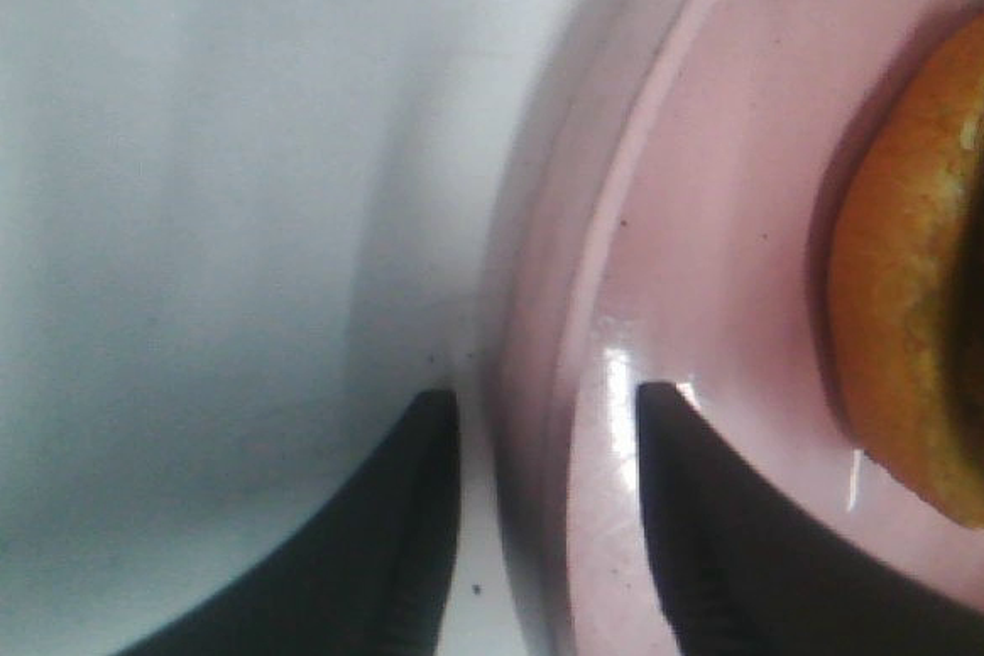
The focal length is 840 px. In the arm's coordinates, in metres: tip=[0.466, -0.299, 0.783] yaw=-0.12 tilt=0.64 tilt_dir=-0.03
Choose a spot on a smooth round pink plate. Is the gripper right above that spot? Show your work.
Smooth round pink plate: pixel (709, 225)
Where the gripper would land: (526, 471)
Error right in the image: about 0.041 m
Error up in the image: about 0.030 m
Image right, in the arm's axes = (cos(yaw), sin(yaw)) = (cos(-0.12), sin(-0.12)) = (0.993, -0.120)
Image up, in the arm's axes = (-sin(yaw), cos(yaw)) = (0.120, 0.993)
Move = error right * image right + error up * image up = 0.041 * (0.993, -0.120) + 0.030 * (0.120, 0.993) = (0.044, 0.025) m
Target = tip + move = (0.466, -0.299) + (0.044, 0.025) = (0.510, -0.274) m
Distance to move = sqrt(0.044^2 + 0.025^2) = 0.051 m
Lined up (within 0.02 m)? 0.051 >= 0.02, so no
